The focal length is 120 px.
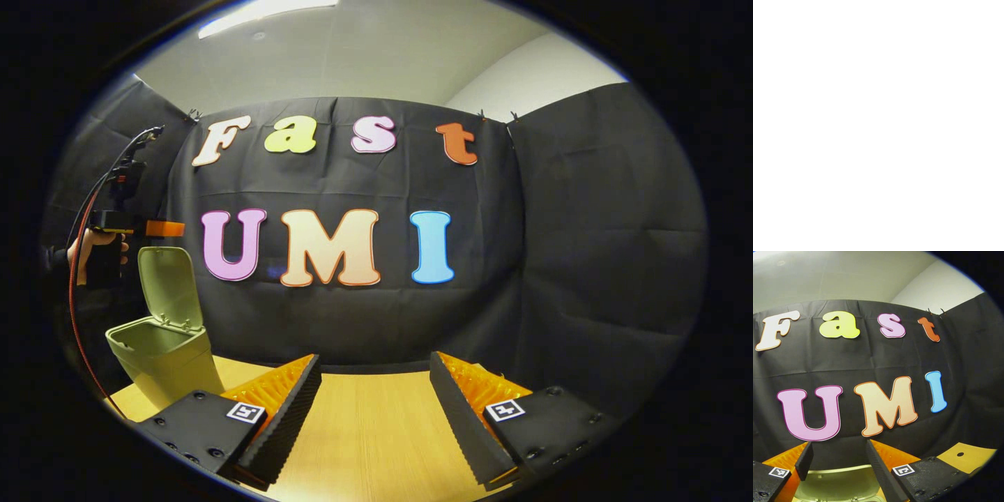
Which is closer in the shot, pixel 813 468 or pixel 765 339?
pixel 813 468

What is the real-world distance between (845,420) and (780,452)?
15.32 inches

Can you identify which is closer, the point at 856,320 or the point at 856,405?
the point at 856,405

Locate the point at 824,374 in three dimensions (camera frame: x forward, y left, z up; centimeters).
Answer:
(49.3, 23.6, 1.0)

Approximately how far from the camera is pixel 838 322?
603mm

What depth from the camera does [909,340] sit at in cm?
73.7

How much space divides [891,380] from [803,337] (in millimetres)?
516

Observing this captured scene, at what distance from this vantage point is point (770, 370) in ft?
1.287

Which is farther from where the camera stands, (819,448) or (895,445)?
(895,445)

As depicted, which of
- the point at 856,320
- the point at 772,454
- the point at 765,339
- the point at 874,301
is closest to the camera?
the point at 772,454

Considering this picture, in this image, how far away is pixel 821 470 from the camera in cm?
37.9

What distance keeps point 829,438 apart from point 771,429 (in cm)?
28.4

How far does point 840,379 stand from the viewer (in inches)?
20.39

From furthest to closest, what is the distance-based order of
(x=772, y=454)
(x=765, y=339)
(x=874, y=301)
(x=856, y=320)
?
(x=874, y=301) > (x=856, y=320) > (x=765, y=339) > (x=772, y=454)

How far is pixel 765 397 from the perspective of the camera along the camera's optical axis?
35.5 cm

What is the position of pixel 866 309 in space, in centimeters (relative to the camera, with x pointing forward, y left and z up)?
(70.2, 4.0, 50.7)

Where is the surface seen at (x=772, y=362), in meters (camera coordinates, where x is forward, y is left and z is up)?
(0.405, 0.487, 0.088)

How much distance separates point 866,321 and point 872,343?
0.178 metres

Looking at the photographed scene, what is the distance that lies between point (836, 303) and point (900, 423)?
0.906 meters

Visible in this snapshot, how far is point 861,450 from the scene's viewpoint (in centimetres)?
48.1

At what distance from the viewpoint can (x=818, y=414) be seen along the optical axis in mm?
440

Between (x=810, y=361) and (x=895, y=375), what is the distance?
16.89 inches

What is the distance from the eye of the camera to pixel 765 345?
401mm
